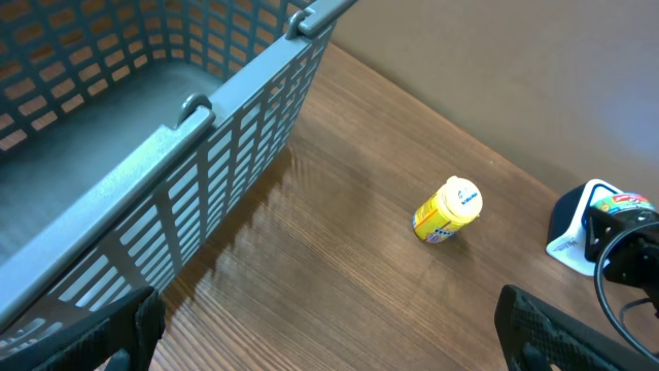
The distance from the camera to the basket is 46.6 centimeters.
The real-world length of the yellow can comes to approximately 10.4 centimeters.
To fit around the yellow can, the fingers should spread 5.1 centimeters.
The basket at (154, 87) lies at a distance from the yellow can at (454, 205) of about 43.5 centimeters.
